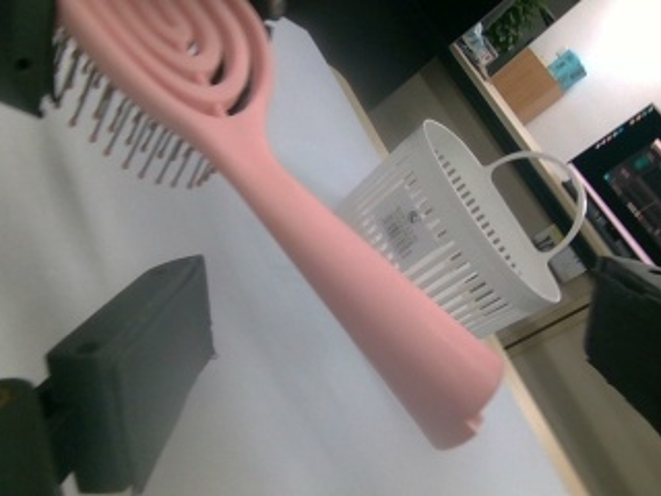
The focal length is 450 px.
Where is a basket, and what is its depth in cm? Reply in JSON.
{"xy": [428, 211], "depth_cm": 28.2}
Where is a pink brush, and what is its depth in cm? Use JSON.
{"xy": [166, 46], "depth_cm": 11.7}
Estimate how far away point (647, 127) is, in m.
1.582
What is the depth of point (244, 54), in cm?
14.1
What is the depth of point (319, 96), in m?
0.491
